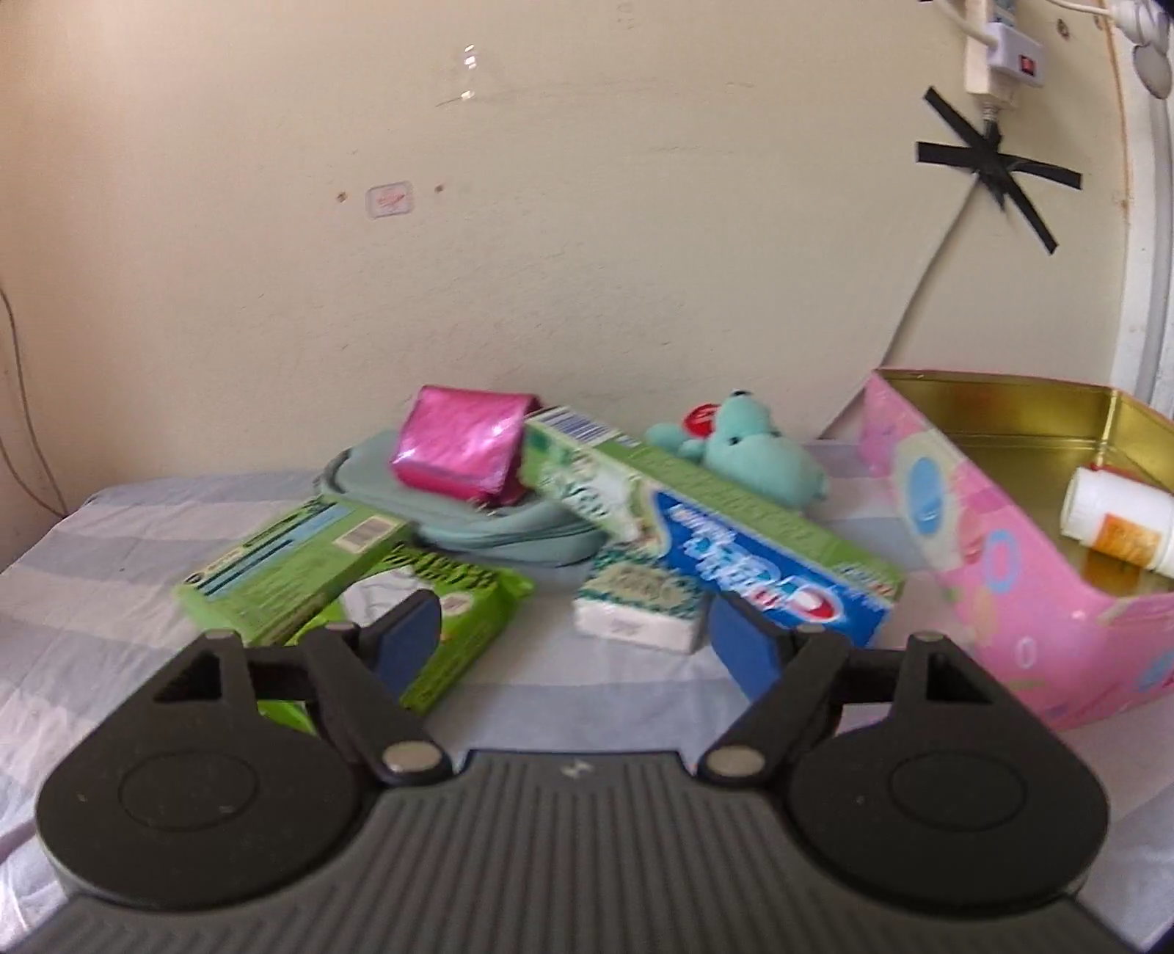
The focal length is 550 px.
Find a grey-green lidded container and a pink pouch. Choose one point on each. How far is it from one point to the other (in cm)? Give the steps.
Grey-green lidded container: pixel (499, 529), depth ≈ 29.8 cm
Pink pouch: pixel (466, 445), depth ≈ 34.2 cm
Offset across the image ≈ 5.5 cm
Depth offset = 34.2 − 29.8 = 4.4 cm
Distance = √(offset across the image² + depth offset²) = √(5.5² + 4.4²) = 7.0 cm
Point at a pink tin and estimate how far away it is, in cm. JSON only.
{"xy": [975, 544], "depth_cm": 21.6}
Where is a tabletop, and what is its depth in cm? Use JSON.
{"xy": [110, 588], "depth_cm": 29.1}
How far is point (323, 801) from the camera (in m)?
0.049
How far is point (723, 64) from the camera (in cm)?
30.7
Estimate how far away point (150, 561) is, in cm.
32.4
